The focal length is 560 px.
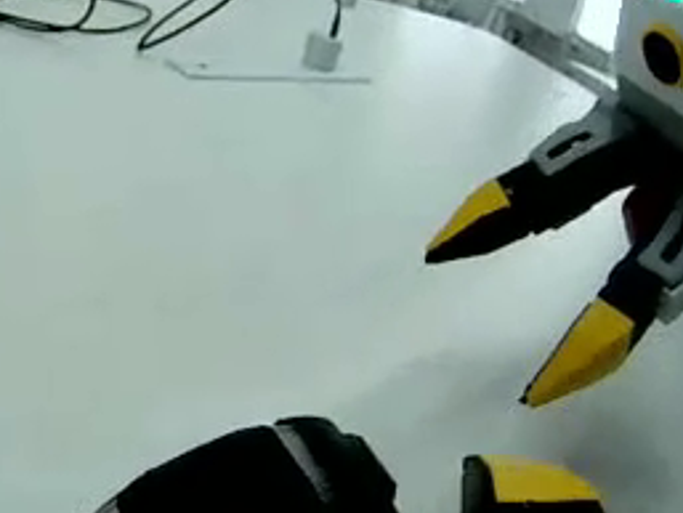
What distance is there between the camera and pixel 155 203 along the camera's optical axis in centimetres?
31.6

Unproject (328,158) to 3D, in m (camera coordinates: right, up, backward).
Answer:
(-0.010, 0.081, -0.464)

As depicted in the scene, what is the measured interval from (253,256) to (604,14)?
5.021 metres

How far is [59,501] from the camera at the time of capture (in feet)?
0.529

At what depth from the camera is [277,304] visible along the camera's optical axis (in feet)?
0.959

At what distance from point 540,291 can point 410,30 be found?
0.984 metres

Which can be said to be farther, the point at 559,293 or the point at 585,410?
the point at 559,293

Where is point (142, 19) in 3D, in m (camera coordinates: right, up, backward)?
(-0.227, 0.283, -0.594)

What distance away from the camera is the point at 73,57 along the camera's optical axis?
44.1 cm

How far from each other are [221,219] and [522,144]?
1.849ft

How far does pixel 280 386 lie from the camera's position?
0.819 feet

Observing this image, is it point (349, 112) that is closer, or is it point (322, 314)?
point (322, 314)

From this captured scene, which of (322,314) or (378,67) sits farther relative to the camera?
(378,67)

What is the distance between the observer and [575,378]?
0.683 ft

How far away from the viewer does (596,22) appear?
168.89 inches

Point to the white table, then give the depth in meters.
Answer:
(27, 211), 0.262 meters

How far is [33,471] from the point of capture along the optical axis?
0.164 metres

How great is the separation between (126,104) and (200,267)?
0.631 ft
